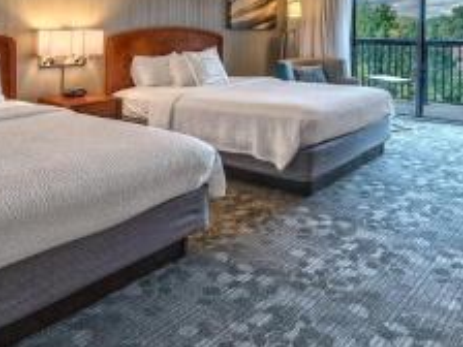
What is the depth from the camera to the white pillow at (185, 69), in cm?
613.3
